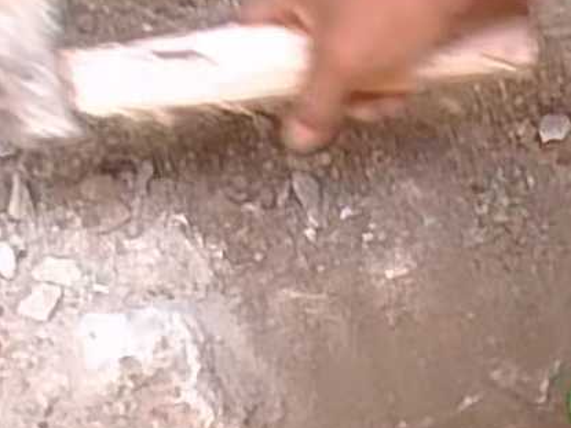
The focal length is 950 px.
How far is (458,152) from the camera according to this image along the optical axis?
2.136 feet

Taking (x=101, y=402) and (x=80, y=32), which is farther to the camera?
(x=80, y=32)

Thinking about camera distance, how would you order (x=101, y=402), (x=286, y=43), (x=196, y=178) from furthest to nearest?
(x=196, y=178)
(x=101, y=402)
(x=286, y=43)

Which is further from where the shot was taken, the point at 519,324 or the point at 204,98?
the point at 519,324

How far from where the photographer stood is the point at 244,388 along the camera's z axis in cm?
58.0

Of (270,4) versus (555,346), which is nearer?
(270,4)

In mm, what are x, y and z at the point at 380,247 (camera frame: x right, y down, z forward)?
(61, 21, 604)

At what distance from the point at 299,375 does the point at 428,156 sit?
170mm

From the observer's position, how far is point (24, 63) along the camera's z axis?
0.465m

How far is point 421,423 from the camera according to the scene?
634 mm

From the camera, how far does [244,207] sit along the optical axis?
0.598 meters

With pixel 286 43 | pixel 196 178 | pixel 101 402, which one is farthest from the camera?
pixel 196 178

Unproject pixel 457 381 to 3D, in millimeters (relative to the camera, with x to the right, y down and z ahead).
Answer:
(117, 113, 640)

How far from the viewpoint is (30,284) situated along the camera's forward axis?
0.568 meters

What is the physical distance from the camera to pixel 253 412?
579 millimetres

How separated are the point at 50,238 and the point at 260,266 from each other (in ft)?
0.409

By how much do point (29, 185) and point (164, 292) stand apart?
0.107 m

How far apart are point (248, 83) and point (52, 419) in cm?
21.8

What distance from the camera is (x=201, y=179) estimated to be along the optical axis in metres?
0.599

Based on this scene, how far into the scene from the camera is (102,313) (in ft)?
1.827

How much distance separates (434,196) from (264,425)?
0.181 meters

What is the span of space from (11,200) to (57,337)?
0.092 metres

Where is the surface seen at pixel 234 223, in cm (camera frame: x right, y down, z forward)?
(-3.1, 0.6, 59.2)
